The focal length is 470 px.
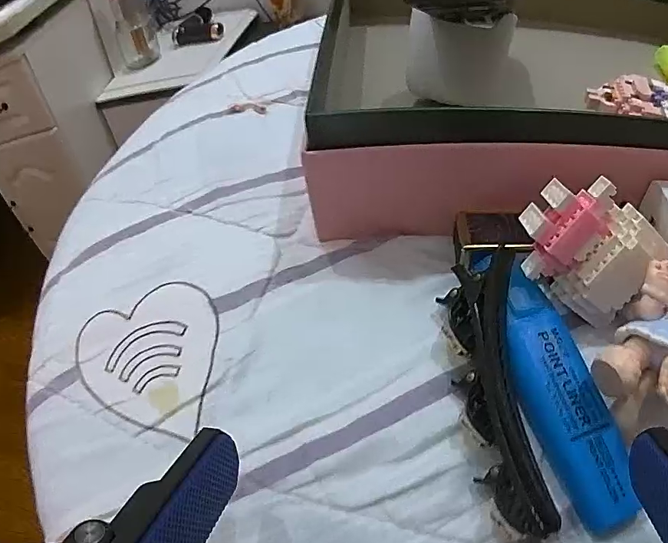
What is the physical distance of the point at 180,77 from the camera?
91.8 cm

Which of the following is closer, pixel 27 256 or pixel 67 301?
pixel 67 301

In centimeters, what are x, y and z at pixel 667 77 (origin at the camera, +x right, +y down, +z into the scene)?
(23.0, -14.7, 25.6)

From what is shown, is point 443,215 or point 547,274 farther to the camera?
point 443,215

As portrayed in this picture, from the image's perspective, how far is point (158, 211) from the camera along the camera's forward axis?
0.716ft

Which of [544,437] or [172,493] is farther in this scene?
[544,437]

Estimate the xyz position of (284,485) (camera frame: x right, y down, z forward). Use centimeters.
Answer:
(-1.7, 6.4, 13.4)

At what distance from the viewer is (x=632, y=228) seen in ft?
0.446

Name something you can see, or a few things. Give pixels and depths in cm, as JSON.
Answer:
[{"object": "pink box", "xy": [518, 182], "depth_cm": 16.6}, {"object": "black hair clip", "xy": [503, 397], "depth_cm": 13.1}, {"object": "pink-and-white block toy", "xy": [595, 251], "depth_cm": 14.0}, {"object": "round bed cover", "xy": [327, 328], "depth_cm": 16.8}, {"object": "blue highlighter", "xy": [564, 397], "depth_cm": 12.9}]

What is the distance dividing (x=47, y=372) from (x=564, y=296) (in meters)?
0.209

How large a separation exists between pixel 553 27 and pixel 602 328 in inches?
10.82

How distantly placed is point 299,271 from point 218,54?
945 mm

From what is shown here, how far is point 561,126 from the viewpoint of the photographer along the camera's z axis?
0.147 metres

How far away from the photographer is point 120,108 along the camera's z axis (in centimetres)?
95.8

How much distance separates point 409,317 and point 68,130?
3.222ft

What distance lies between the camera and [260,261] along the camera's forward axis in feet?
0.628

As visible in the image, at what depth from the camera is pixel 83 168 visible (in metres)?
0.943

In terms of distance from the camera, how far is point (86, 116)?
92.2cm
